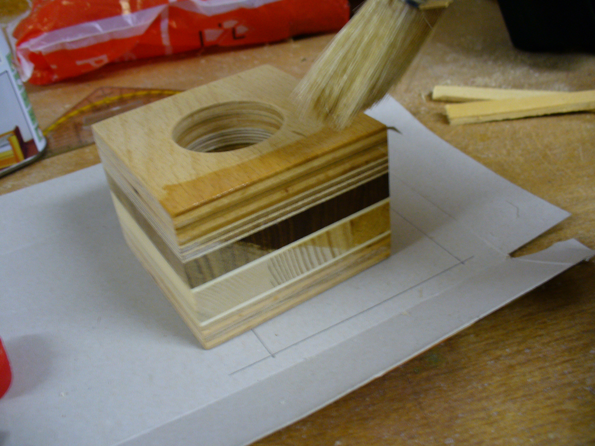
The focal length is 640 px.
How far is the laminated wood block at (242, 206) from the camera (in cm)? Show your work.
Edges: (121, 230), (386, 133)
Physical size ≈ 11.0 cm
Size in pixels = √((386 − 121)² + (230 − 133)²) = 282 px
Distance from the camera = focal length × physical size ÷ size in pixels = 640 × 11.0 ÷ 282 = 25.0 cm
